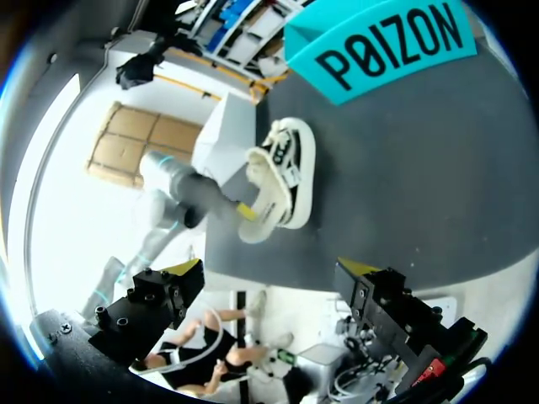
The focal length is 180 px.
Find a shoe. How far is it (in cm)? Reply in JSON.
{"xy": [282, 173], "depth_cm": 32.7}
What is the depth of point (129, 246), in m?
1.117
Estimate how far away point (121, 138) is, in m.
1.157
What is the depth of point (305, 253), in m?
0.328
